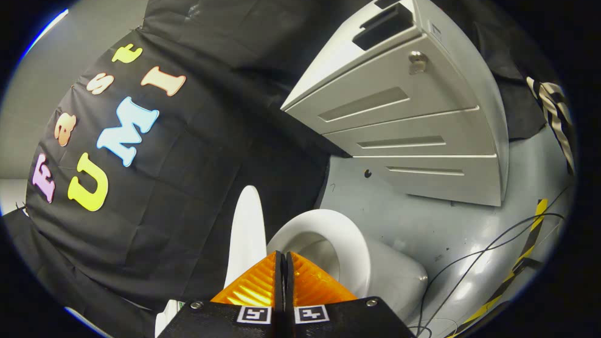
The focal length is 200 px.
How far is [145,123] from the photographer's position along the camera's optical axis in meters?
0.76

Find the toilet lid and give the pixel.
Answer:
(248, 234)

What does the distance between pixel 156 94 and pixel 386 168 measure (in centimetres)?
113.2

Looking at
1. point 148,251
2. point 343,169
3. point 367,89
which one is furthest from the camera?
point 343,169

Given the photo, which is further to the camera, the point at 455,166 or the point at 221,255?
the point at 221,255

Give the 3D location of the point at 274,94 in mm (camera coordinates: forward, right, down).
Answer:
(1017, -140, -469)

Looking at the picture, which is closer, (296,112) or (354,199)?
(296,112)

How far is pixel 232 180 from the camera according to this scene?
0.93m

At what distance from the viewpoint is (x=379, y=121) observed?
0.30 meters

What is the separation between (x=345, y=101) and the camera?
0.29m

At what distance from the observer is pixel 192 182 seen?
2.744ft

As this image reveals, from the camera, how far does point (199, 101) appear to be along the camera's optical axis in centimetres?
89.7

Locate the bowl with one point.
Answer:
(345, 247)

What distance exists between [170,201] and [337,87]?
889mm

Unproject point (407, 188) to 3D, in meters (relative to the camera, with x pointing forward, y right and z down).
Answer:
(0.561, 0.338, 0.070)

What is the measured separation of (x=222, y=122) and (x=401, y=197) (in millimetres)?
919

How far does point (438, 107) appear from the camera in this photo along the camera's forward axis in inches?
7.43

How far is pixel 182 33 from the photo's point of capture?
71.7cm

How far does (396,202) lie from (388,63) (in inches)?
26.61
